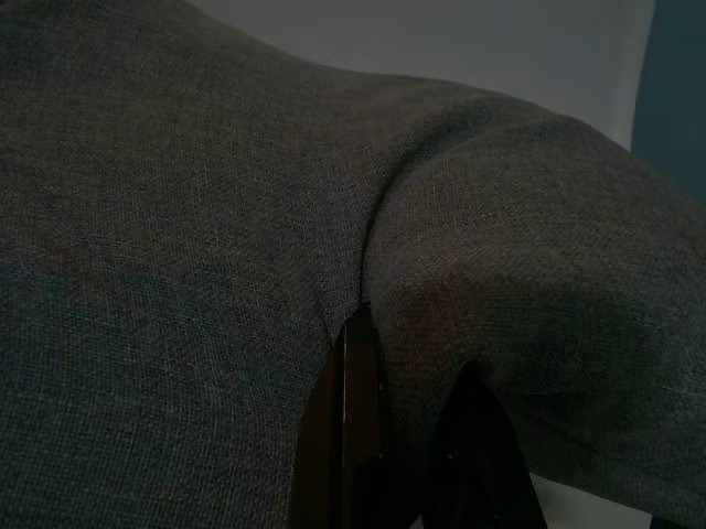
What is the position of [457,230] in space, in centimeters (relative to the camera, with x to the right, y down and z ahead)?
(2.0, -0.5, 8.5)

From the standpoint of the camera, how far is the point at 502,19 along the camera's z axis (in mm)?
304

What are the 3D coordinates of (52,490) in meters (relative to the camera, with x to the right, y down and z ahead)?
(-0.052, 0.040, 0.077)

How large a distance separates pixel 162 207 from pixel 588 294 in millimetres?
94

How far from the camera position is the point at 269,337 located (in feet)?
0.32

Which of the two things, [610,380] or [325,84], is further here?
[325,84]

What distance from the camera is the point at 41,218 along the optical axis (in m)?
0.10

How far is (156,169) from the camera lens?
0.375 ft

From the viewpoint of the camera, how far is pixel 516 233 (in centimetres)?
7.9

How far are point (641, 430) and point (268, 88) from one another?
130 mm

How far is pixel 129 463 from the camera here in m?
0.08

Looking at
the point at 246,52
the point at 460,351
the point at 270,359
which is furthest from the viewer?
the point at 246,52

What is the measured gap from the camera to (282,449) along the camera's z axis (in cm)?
8.7

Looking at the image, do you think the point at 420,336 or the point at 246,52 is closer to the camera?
the point at 420,336

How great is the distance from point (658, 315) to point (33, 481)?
0.11 metres

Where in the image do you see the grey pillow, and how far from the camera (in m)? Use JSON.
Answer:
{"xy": [220, 219], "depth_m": 0.110}

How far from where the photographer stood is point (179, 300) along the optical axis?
98 mm

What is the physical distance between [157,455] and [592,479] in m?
0.09
